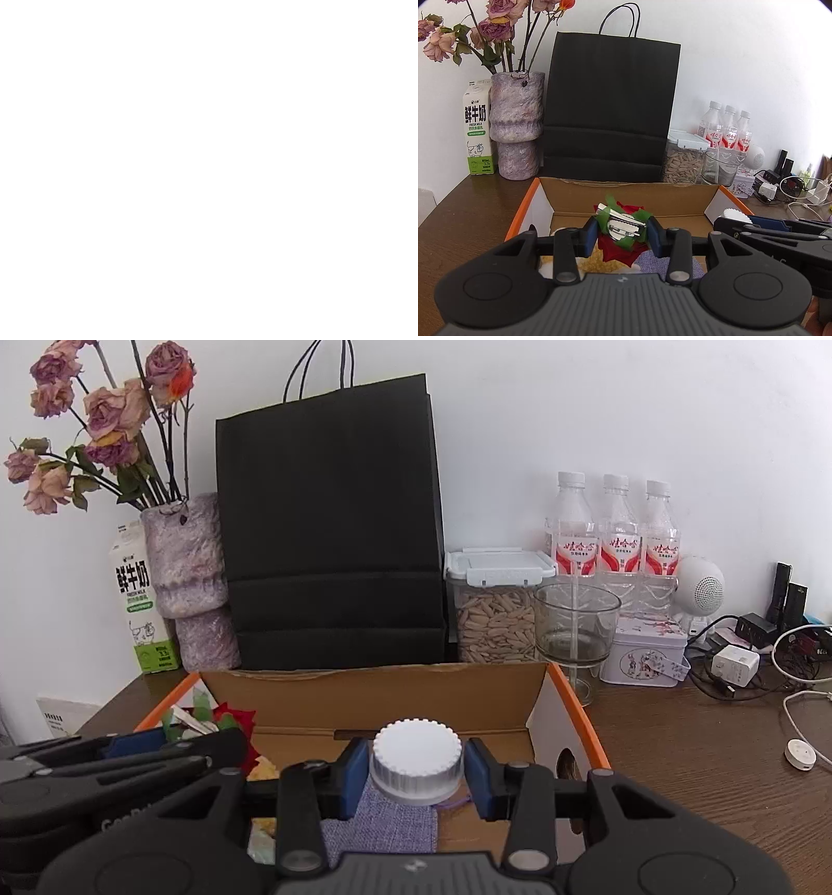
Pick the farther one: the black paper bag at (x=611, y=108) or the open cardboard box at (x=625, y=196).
The black paper bag.
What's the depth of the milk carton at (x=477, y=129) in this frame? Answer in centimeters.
34.9 centimetres.
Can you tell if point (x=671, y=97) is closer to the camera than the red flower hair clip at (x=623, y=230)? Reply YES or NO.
NO.
